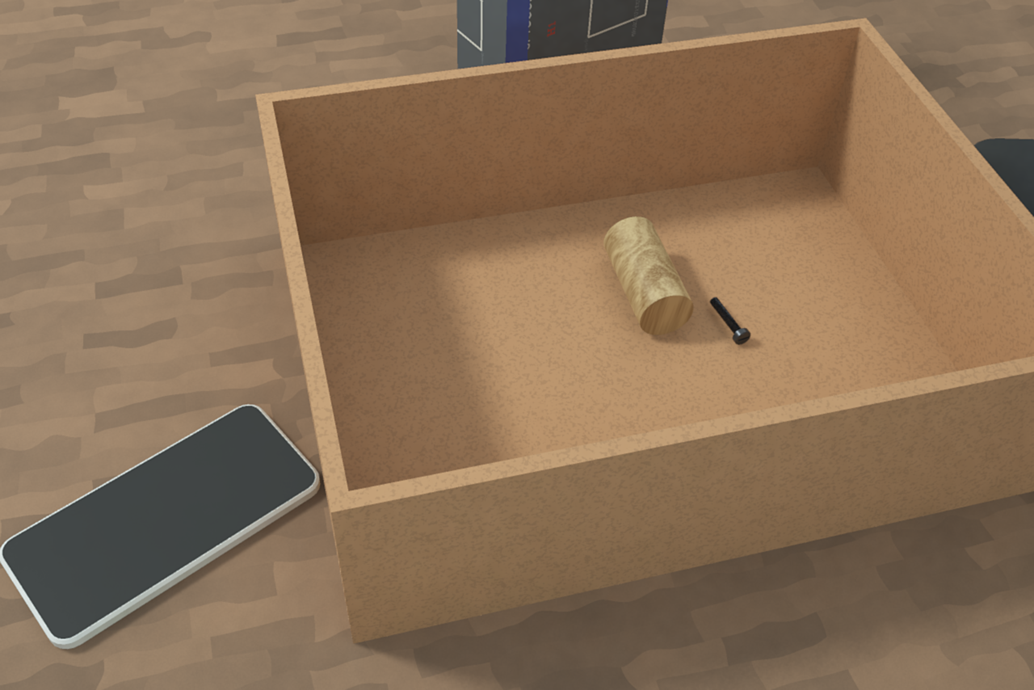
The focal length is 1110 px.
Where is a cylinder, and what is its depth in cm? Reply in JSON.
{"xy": [648, 276], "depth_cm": 68.3}
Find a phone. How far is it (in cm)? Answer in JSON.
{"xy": [156, 524], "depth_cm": 58.7}
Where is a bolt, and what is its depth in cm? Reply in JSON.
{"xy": [730, 321], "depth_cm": 69.6}
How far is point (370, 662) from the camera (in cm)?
54.9
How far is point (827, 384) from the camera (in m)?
0.674
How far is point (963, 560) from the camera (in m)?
0.599
